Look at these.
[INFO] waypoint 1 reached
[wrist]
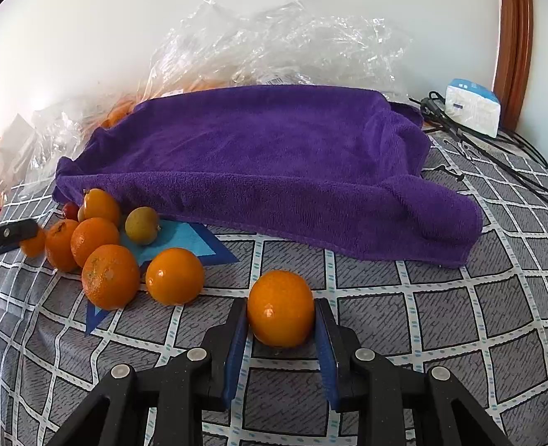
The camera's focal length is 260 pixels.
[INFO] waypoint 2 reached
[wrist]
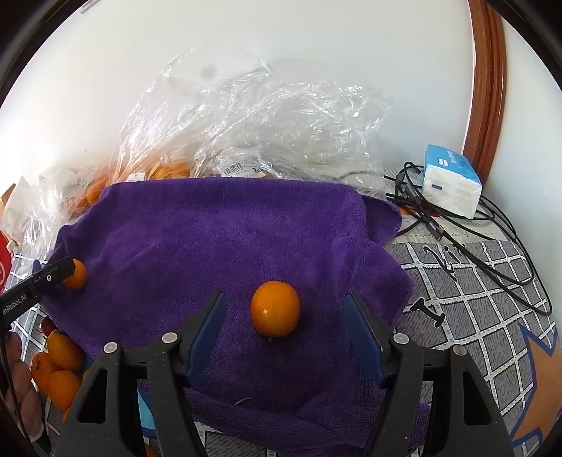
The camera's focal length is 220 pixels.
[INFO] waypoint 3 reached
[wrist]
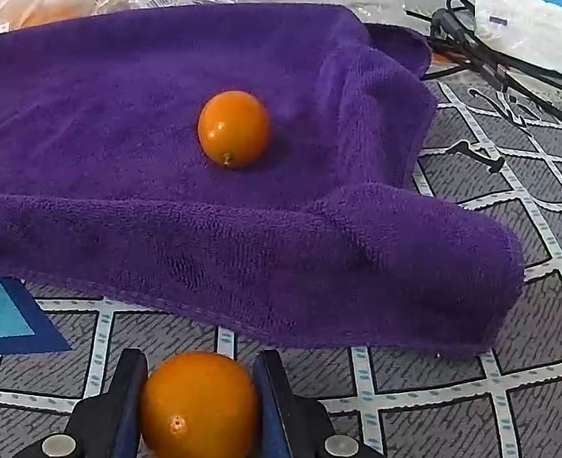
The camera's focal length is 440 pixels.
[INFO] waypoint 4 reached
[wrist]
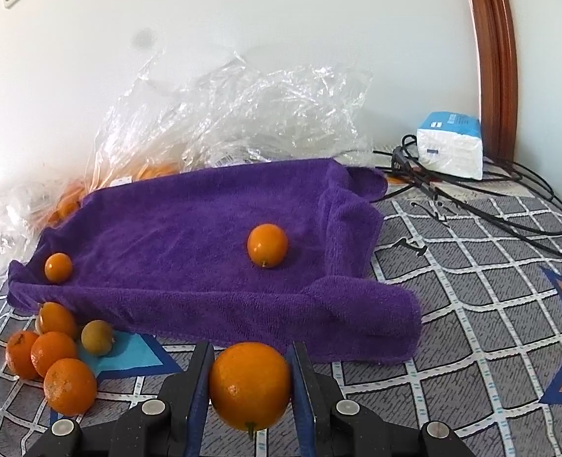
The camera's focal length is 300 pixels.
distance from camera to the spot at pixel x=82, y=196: 44.4 centimeters
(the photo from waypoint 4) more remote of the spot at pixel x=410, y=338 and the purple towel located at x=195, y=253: the purple towel located at x=195, y=253
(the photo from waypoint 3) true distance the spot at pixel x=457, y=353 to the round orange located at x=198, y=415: 8.4 centimeters
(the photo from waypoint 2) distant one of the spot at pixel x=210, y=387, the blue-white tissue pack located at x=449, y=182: the blue-white tissue pack located at x=449, y=182
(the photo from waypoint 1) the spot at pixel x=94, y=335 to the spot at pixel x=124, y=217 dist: 10.5 centimeters
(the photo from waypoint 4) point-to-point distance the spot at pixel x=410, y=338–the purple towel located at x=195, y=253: 19.5 centimeters
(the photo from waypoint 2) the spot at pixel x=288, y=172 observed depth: 23.8 centimeters
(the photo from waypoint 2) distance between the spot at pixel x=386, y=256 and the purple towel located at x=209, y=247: 14.9 centimeters
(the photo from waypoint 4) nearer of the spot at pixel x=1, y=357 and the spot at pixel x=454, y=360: the spot at pixel x=454, y=360
